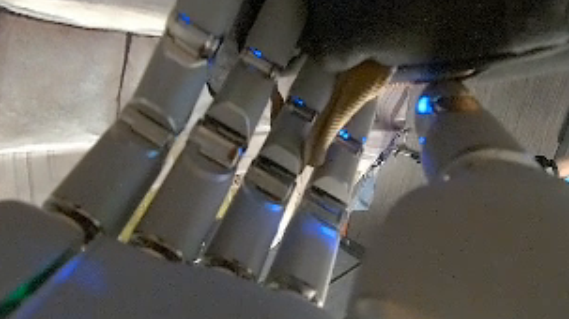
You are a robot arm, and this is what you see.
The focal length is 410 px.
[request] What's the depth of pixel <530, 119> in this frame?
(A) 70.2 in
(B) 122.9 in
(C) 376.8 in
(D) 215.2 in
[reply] (A)
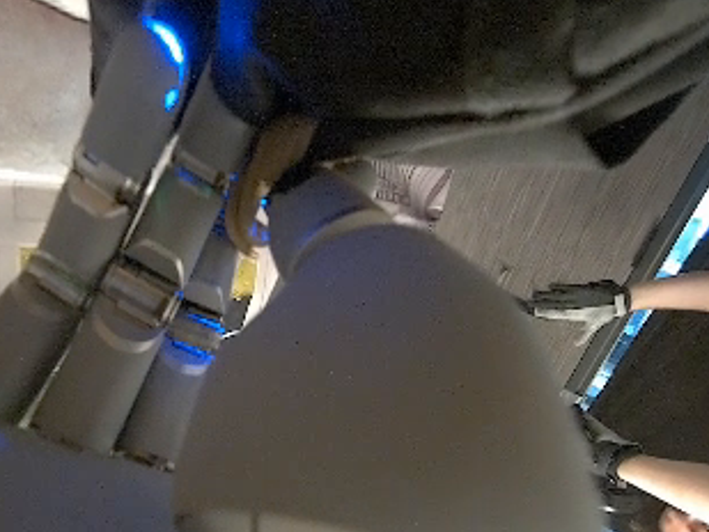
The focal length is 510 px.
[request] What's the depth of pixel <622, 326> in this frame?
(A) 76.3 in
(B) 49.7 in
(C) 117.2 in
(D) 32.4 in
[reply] (A)
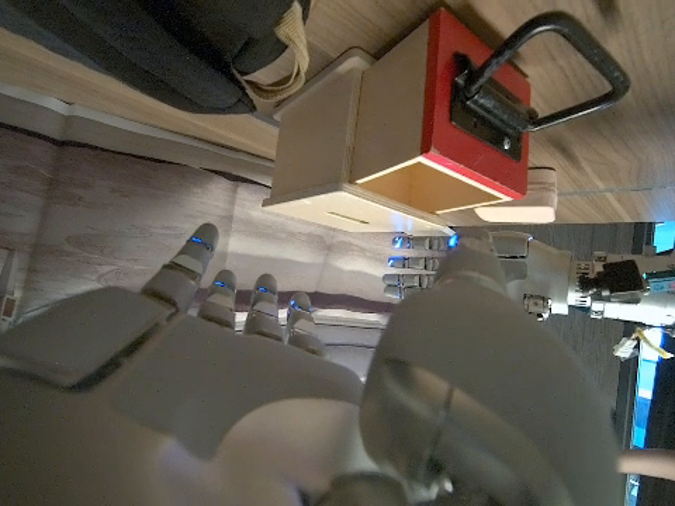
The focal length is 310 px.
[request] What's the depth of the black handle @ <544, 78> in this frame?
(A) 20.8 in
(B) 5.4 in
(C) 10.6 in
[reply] (C)
